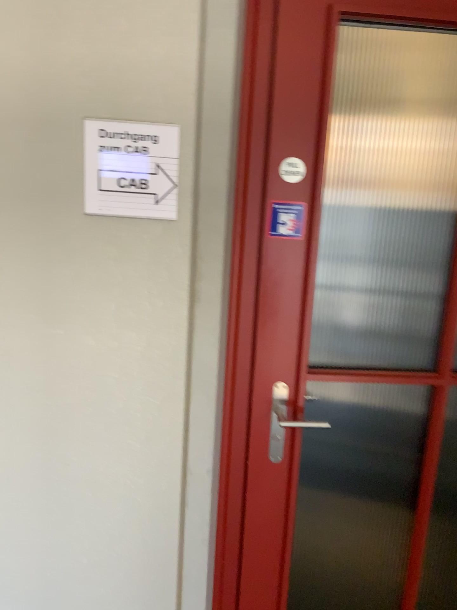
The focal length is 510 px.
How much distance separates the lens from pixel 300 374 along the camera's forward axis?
4.46 ft

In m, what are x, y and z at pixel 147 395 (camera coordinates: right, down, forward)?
(-0.20, 0.25, 1.30)

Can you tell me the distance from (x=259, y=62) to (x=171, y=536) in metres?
1.24

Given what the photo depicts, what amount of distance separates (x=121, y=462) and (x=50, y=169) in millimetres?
752

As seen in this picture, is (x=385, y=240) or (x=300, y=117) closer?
(x=300, y=117)

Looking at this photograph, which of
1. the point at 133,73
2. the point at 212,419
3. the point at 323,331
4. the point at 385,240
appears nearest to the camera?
the point at 133,73

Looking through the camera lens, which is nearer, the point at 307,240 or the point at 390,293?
the point at 307,240

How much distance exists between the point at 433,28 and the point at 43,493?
59.2 inches

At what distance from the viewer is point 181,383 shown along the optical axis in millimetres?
1289

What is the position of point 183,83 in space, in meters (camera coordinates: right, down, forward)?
(-0.10, -0.48, 1.14)

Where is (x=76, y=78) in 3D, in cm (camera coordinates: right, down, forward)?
(-34, -49, 113)

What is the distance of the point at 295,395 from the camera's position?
1379 mm

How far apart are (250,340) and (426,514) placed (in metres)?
0.73

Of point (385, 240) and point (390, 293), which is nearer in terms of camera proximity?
point (390, 293)

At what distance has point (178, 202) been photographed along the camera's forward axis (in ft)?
3.92

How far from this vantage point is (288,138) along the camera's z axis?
1241mm

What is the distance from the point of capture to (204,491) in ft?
4.41

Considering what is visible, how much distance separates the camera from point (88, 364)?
1.27m

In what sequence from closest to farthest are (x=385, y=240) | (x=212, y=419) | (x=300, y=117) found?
1. (x=300, y=117)
2. (x=212, y=419)
3. (x=385, y=240)

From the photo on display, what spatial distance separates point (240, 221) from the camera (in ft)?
4.22

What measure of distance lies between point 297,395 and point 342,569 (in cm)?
60

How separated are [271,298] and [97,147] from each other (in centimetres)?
56

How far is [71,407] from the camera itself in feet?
4.24
